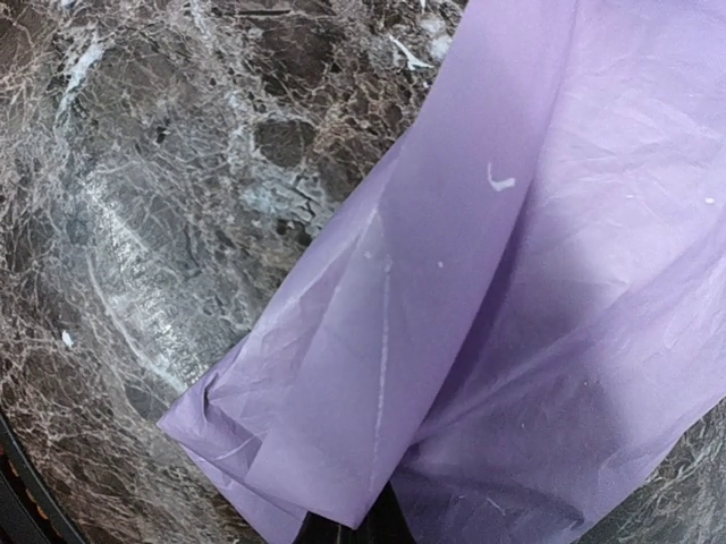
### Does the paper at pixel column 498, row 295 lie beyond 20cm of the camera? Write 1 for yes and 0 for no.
0

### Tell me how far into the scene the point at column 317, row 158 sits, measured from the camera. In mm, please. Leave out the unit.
107

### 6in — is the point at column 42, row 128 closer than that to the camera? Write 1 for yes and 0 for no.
1

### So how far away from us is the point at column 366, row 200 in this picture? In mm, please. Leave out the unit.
106

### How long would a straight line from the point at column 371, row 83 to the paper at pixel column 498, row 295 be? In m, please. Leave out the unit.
0.075

